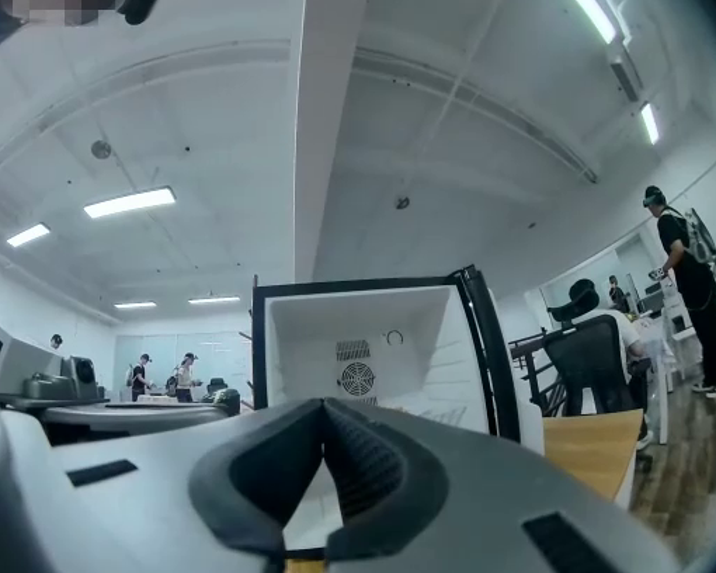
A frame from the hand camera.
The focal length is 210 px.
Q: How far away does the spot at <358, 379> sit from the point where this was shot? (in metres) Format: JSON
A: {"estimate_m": 0.49}
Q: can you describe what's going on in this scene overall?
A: a gripper with dark fingertips is in front of an open, empty white compartment with a dark frame and a round vent at the back. around it is a bright white room with strip lights on the ceiling. several people are standing in the background, and one is seated at a desk on the right.
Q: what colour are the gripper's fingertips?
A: black or dark grey
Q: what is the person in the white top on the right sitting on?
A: they're sitting on an office chair with a headrest.
